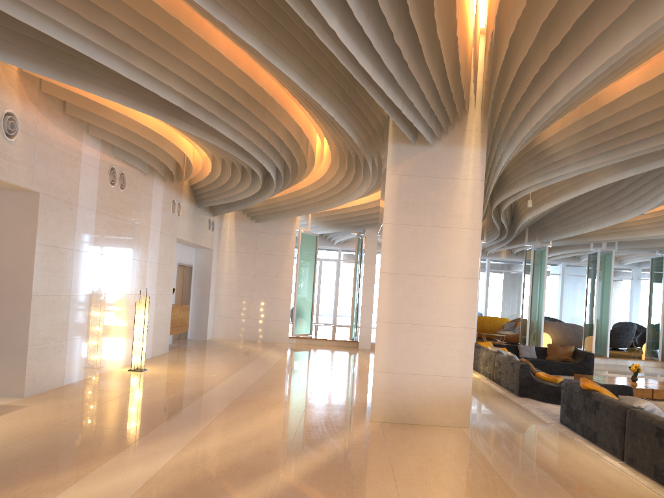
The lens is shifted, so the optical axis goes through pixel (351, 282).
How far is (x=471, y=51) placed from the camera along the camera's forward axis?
7.08m

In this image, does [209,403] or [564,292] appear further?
[564,292]

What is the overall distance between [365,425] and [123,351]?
547 centimetres

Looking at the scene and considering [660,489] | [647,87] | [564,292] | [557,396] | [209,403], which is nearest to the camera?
[660,489]

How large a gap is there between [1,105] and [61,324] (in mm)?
3049

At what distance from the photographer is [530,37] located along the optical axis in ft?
15.9

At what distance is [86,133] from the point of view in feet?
27.6

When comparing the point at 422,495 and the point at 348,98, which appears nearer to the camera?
the point at 422,495

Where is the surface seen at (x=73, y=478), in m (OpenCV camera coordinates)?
(-2.17, 1.53, 4.49)

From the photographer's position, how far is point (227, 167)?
12.1 m

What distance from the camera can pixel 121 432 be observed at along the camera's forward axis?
5.91 metres

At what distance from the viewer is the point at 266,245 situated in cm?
1714

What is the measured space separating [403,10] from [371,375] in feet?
14.5

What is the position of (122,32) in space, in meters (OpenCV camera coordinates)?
(-2.01, -2.19, 5.04)

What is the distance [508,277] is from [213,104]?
19773 millimetres

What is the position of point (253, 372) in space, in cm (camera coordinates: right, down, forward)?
(-183, 169, 1074)

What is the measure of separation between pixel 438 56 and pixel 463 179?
183 cm

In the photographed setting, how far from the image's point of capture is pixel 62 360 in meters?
8.15

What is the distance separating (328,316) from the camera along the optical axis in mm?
24497

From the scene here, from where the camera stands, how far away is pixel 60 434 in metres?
5.69

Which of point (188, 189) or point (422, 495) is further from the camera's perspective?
point (188, 189)

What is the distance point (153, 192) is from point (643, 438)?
373 inches

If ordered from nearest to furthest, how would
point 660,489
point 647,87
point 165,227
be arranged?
1. point 660,489
2. point 647,87
3. point 165,227
